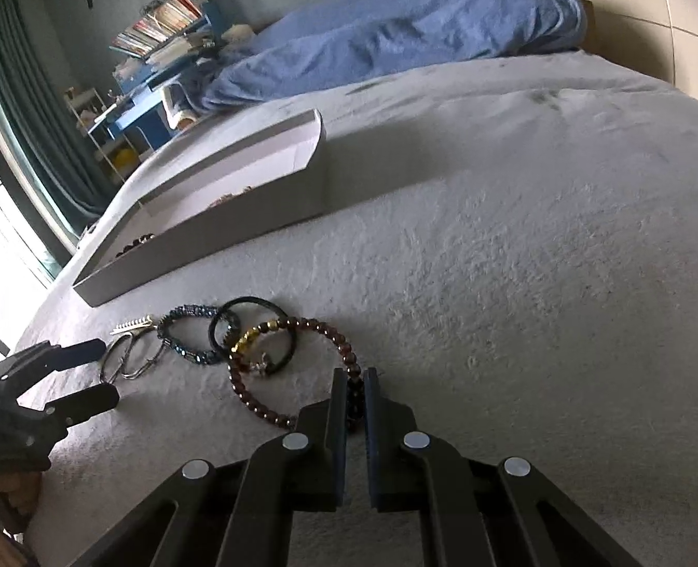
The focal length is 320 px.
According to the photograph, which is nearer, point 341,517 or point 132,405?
point 341,517

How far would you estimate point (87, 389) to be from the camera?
138 mm

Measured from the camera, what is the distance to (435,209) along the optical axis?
0.611 ft

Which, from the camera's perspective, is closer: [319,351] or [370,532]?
[370,532]

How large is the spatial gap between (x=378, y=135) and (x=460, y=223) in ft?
0.646

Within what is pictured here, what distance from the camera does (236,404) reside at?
130 millimetres

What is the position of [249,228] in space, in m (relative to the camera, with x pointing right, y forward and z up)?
(-0.073, 0.226, 0.041)

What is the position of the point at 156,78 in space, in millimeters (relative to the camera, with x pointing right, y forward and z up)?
(-907, 1076, 991)

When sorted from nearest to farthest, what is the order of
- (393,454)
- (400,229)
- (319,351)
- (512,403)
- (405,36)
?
(393,454) < (512,403) < (319,351) < (400,229) < (405,36)

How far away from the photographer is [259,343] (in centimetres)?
15.3

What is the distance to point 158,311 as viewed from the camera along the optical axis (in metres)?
0.211

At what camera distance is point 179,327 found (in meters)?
0.187

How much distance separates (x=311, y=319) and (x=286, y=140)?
0.288 metres

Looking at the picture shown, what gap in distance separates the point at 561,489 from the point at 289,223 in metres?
0.221

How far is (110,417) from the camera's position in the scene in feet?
0.482

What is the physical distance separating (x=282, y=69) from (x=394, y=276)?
98.4 cm

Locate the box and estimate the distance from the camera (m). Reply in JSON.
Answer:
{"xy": [232, 211], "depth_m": 0.214}

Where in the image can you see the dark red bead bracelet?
[294, 372]

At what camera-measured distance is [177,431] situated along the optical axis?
127 millimetres
